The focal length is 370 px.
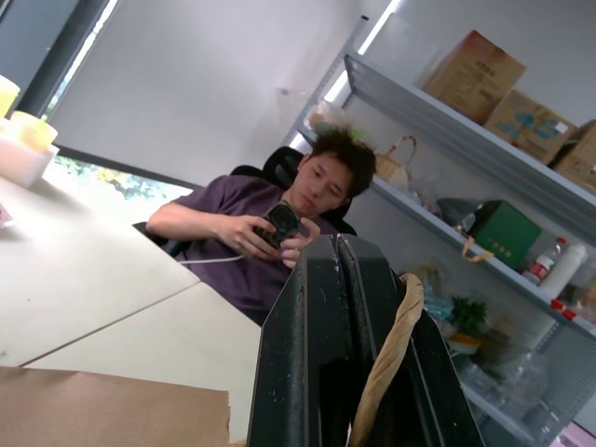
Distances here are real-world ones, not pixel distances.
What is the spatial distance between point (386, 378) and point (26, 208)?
61.2 cm

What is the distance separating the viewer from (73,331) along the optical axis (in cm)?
37.4

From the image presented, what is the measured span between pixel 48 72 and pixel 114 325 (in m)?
0.740

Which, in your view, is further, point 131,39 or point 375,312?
point 131,39

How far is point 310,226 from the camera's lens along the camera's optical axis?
86.3 centimetres

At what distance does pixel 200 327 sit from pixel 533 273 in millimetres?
1462

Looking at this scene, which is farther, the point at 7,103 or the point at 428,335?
the point at 7,103

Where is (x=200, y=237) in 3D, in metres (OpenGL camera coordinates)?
(-0.251, -0.031, -0.944)

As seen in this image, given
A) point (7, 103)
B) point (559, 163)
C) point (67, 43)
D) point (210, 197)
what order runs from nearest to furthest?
point (7, 103) → point (67, 43) → point (210, 197) → point (559, 163)

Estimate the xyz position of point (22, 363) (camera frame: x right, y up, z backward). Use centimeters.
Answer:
(-23.0, -11.6, -30.3)

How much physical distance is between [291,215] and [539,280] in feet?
4.045

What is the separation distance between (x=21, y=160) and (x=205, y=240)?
545mm

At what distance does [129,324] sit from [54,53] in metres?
0.755

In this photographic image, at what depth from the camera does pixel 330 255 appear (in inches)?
3.13

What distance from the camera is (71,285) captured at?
1.424 ft

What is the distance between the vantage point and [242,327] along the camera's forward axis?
62.6 centimetres

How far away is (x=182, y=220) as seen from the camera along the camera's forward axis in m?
0.951

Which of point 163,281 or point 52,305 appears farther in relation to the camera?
point 163,281

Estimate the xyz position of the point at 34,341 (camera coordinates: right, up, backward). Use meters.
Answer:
(-0.242, -0.108, -0.334)

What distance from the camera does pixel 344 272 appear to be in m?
0.077

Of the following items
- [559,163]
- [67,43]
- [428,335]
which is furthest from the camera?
[559,163]

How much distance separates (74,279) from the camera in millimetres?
447

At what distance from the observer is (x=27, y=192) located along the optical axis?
21.80 inches
